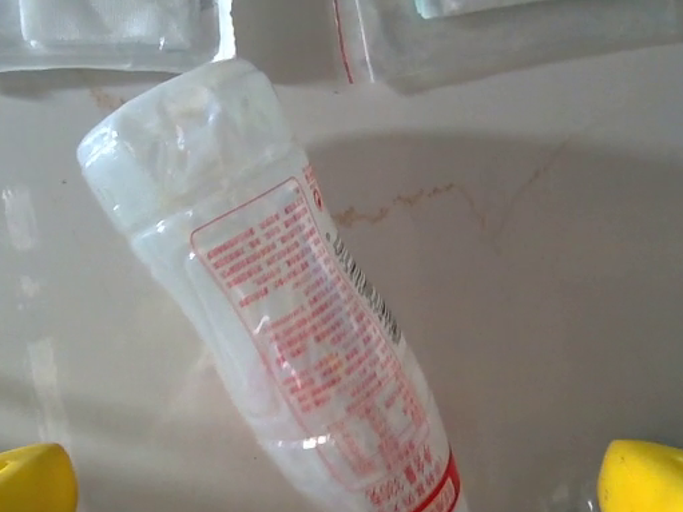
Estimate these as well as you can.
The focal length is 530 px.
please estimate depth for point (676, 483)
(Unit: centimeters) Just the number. 7.4
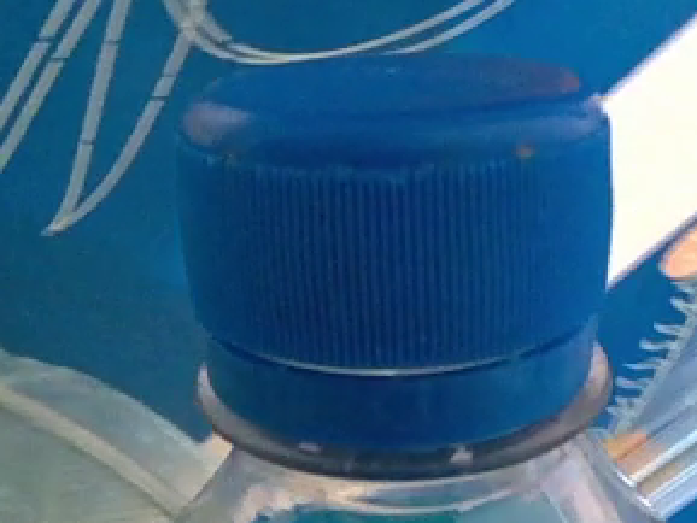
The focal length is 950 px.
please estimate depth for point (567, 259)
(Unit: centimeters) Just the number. 6.8
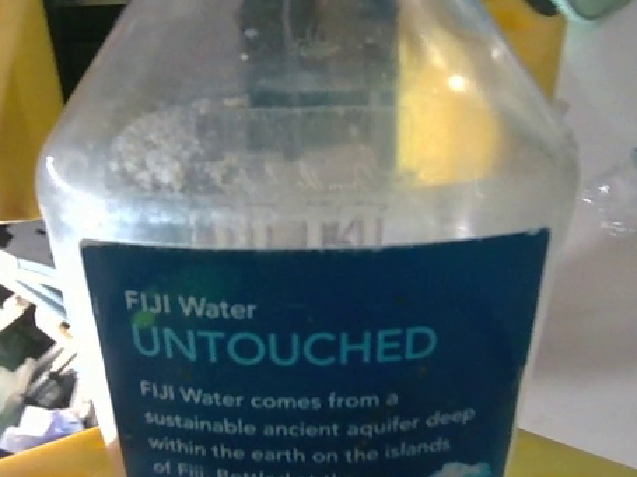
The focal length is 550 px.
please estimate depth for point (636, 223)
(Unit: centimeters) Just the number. 43.6
